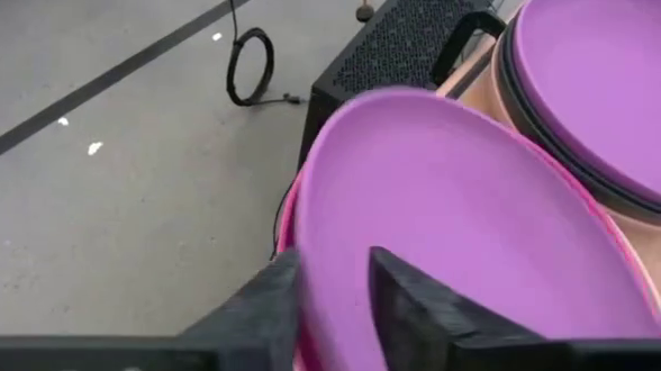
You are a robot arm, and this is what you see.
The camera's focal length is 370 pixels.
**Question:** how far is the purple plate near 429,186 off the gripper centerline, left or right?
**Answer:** right 2.0in

